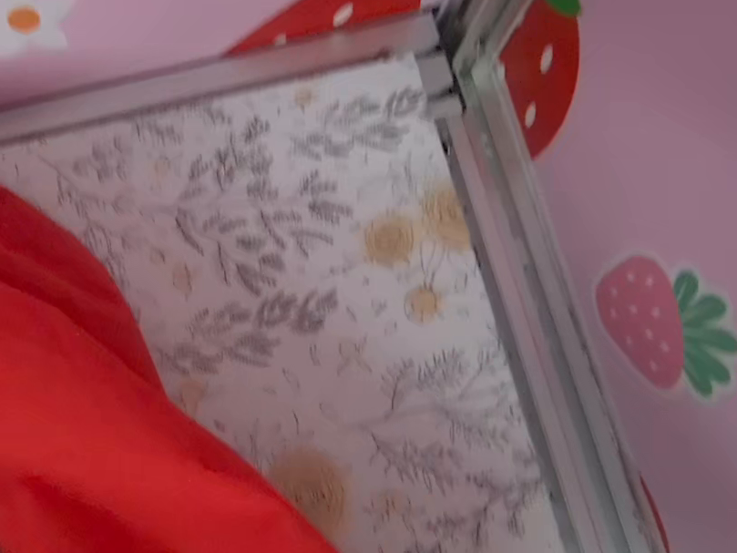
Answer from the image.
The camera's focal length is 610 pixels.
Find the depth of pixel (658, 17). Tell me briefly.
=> That's 34.3 cm.
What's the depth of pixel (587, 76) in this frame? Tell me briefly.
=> Roughly 38.7 cm.
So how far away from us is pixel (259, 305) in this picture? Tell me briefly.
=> About 35.6 cm from the camera.
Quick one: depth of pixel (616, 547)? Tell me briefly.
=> Looks like 38.0 cm.
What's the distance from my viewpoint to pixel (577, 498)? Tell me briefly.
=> Roughly 36.4 cm.
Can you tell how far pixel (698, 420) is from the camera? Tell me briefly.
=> Roughly 36.1 cm from the viewpoint.
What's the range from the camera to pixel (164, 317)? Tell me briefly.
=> Pixel (164, 317) sits about 34.3 cm away.
